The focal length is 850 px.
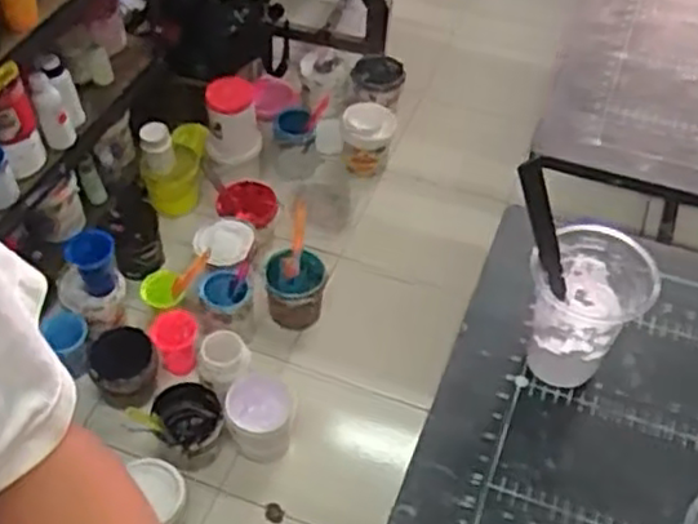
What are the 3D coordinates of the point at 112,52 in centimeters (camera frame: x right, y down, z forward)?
(-50.8, -45.1, 180.8)

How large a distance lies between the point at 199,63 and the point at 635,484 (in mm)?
1523

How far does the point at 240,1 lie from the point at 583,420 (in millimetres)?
1653

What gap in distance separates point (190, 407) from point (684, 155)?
0.994 m

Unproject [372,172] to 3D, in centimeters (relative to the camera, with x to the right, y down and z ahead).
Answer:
(5.1, -20.3, 193.4)

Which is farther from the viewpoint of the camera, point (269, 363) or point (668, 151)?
point (269, 363)

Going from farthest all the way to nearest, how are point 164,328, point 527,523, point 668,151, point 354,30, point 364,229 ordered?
point 354,30
point 364,229
point 164,328
point 668,151
point 527,523

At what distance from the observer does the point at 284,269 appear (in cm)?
169.7

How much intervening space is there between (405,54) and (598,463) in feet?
6.294

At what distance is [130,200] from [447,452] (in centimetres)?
130.6

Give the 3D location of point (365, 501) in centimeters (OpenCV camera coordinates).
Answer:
(3.0, 43.2, 152.8)

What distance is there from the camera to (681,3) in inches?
41.00

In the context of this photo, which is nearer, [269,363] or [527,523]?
[527,523]

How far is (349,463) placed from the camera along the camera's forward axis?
1.611 meters

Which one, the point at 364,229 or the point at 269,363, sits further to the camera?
the point at 364,229

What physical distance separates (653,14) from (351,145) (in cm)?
97.1

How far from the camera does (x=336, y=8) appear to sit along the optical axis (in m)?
2.421

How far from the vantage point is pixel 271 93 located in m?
2.016

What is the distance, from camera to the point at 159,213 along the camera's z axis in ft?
6.152

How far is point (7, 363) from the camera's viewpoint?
1.172 ft

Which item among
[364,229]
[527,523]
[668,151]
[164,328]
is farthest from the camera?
[364,229]

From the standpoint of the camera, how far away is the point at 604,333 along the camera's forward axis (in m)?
0.638

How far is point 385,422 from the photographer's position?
161.4 centimetres
